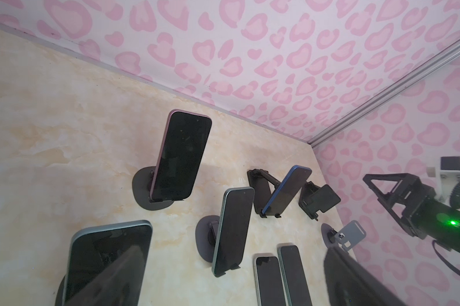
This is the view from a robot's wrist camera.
the purple-edged phone near (187, 126) maximum length - 0.144 m
the purple-edged phone near (187, 126) width - 0.068 m
shallower of the blue phone near (297, 176) and the round stand near (205, 247) - The round stand
